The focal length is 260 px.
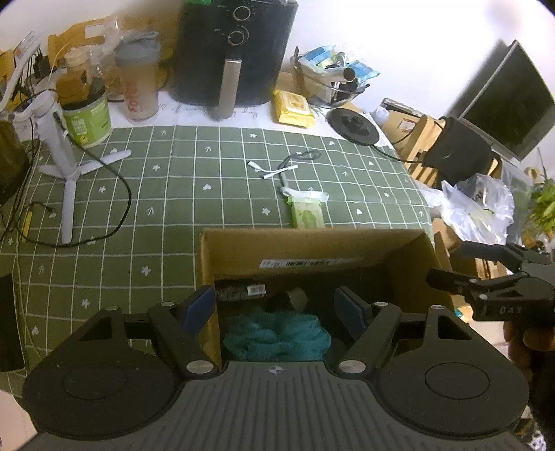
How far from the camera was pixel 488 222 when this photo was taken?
0.569 metres

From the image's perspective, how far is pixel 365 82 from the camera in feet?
1.902

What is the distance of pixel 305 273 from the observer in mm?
325

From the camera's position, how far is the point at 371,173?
0.569 m

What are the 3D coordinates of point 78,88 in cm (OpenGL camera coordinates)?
(-33.4, 24.3, -28.9)

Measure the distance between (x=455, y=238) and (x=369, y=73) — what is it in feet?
1.890

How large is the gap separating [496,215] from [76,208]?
1.022 meters

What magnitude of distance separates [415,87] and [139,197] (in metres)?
1.139

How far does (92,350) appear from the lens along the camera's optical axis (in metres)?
0.058

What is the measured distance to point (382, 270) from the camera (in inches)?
13.33

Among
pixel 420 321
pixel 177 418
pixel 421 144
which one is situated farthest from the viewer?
pixel 421 144

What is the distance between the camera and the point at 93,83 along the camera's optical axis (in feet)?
1.107

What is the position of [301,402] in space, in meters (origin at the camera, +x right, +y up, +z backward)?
(0.006, -0.038, -0.048)

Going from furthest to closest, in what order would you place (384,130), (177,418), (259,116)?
(384,130)
(259,116)
(177,418)

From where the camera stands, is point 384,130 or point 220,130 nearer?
point 220,130

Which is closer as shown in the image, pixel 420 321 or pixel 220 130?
pixel 420 321

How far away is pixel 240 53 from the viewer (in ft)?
1.379

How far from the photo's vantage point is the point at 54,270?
0.285 m

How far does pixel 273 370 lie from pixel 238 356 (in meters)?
0.190

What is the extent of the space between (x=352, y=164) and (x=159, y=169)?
16.31 inches

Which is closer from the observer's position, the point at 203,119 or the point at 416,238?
the point at 416,238

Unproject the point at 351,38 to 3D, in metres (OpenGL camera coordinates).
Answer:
(0.270, 0.689, -0.700)

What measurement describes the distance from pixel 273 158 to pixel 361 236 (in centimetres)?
30.4
